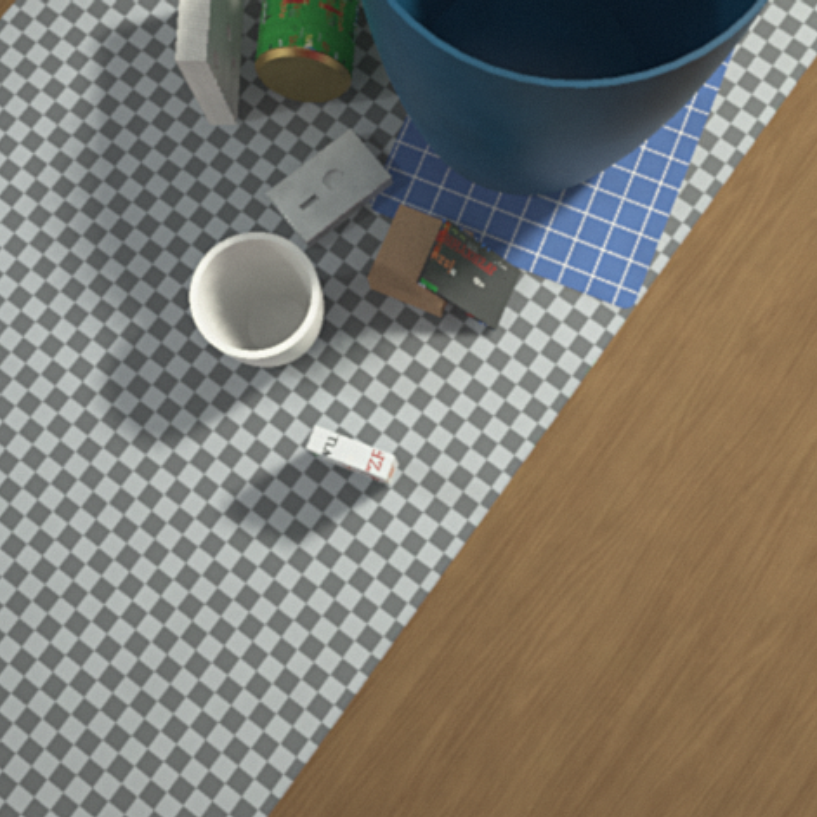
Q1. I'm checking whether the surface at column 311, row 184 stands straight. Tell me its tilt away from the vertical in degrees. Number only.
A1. 90

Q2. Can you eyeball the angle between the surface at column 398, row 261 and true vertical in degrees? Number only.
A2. 90

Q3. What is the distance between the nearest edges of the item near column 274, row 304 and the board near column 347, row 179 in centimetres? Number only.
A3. 3.2

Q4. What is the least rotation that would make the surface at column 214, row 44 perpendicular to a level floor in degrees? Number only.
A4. 1

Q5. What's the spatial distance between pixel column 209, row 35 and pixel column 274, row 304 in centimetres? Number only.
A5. 19.6

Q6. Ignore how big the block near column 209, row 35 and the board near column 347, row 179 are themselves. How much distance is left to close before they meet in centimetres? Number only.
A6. 6.8

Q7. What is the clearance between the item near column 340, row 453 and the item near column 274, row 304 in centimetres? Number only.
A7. 5.3

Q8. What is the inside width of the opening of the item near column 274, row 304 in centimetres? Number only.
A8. 7.9

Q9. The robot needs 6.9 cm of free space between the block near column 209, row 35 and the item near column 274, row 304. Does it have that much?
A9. Yes.

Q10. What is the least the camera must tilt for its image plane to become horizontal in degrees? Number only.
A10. 8

